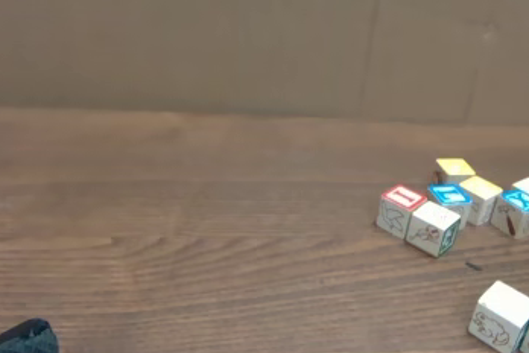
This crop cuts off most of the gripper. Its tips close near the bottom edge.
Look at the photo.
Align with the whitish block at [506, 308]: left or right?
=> It's right for the whitish block at [506, 308].
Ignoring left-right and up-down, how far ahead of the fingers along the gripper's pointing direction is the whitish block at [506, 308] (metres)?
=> Estimated 0.174 metres.
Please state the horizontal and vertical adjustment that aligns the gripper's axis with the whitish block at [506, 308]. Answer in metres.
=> You'd move 0.128 metres to the right and 0.143 metres down.
